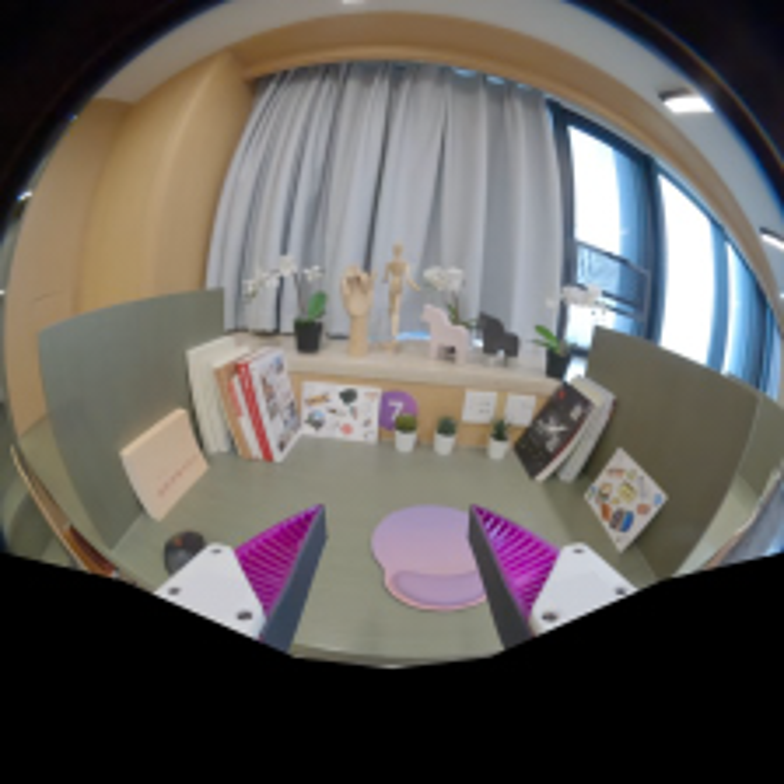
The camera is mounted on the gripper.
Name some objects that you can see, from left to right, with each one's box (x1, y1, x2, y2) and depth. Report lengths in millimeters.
- book: [119, 410, 206, 522], 488 mm
- black computer mouse: [164, 532, 206, 574], 354 mm
- gray curtain: [206, 63, 564, 340], 930 mm
- book: [238, 346, 301, 462], 656 mm
- white orchid plant: [242, 256, 326, 322], 835 mm
- book: [301, 382, 382, 444], 821 mm
- wooden mannequin figure: [340, 266, 374, 357], 778 mm
- purple mouse pad: [371, 504, 486, 612], 465 mm
- wooden mannequin figure: [385, 245, 420, 340], 874 mm
- small potted succulent: [396, 413, 416, 452], 792 mm
- white horse figurine: [420, 304, 469, 364], 837 mm
- white orchid plant: [424, 266, 476, 329], 852 mm
- small potted succulent: [434, 416, 458, 455], 788 mm
- black horse figurine: [480, 312, 518, 357], 833 mm
- small potted succulent: [486, 416, 511, 458], 767 mm
- book: [514, 382, 592, 483], 716 mm
- small potted succulent: [532, 326, 574, 378], 786 mm
- white orchid plant: [532, 287, 606, 357], 697 mm
- book: [556, 378, 616, 483], 597 mm
- book: [584, 448, 668, 553], 496 mm

